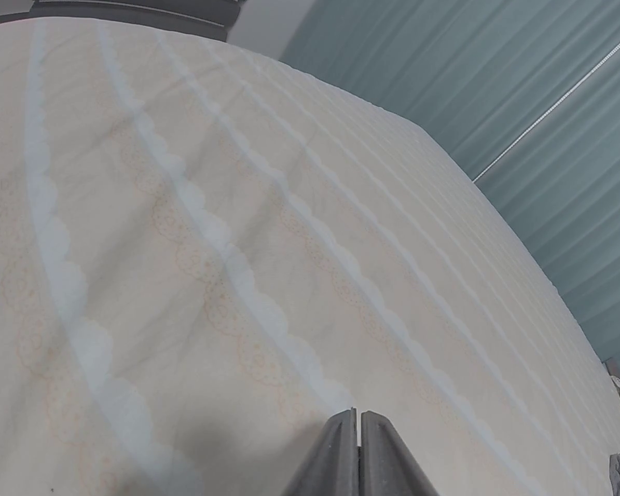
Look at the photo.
**What's the depth of the spot at pixel (173, 312) in this frame, in cm?**
11.2 cm.

**What's the depth of the spot at pixel (526, 315) in this frame, in cm?**
35.3 cm.

**What's the depth of the spot at pixel (382, 204) in this frame, in cm?**
29.0 cm.

**What's the depth of the spot at pixel (415, 369) in this frame, in cm?**
15.8 cm.

**What's the depth of the spot at pixel (395, 440) in this frame, in cm?**
6.5 cm.

